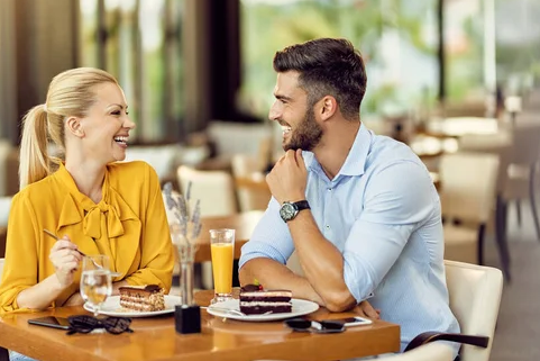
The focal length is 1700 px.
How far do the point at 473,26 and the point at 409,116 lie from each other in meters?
3.23

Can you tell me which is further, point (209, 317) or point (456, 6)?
point (456, 6)

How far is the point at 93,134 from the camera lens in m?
4.68

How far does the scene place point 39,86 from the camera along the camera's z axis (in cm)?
1387

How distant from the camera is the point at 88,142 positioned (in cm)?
467

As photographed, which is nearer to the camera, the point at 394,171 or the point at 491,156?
the point at 394,171

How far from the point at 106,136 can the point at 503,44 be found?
14.4 ft

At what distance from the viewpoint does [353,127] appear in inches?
178

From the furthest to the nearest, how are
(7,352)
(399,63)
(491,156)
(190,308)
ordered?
(399,63), (491,156), (7,352), (190,308)

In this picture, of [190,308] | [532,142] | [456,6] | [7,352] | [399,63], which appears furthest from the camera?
[399,63]

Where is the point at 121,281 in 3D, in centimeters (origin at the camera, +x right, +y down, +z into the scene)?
(-40, 27, 458)

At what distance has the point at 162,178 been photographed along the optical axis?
1157cm

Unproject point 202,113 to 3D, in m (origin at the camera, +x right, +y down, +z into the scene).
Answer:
(-0.75, -0.75, 18.99)

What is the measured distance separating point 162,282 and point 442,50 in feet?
34.9

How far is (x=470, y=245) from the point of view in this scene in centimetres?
894

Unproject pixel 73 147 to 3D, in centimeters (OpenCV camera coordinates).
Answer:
(-54, -9, 470)

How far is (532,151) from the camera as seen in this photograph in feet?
23.3

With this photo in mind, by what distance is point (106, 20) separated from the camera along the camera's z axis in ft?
50.5

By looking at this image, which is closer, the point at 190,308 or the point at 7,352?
the point at 190,308

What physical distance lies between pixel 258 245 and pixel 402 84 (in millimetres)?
12133

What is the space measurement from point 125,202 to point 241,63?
14776 mm

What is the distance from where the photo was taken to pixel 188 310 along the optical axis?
3.62 meters

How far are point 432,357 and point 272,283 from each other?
1319 mm
